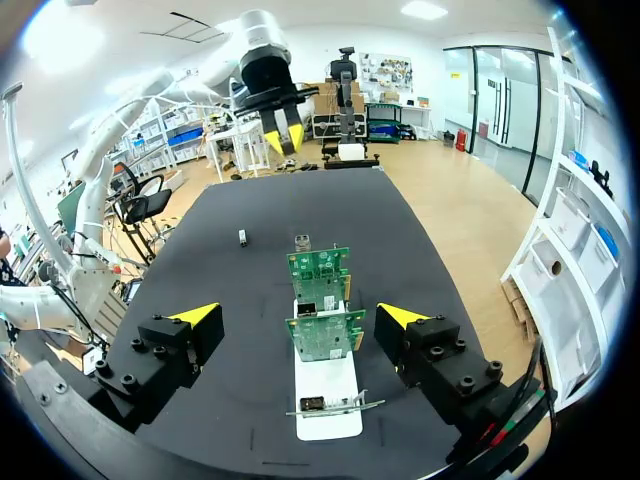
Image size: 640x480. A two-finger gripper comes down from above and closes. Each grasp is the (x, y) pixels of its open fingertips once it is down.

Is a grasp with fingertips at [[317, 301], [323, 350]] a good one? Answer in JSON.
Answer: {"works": true}

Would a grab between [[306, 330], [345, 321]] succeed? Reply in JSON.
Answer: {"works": false, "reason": "too_narrow"}

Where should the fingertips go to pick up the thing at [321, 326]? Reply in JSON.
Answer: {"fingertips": [[281, 334], [368, 315]]}

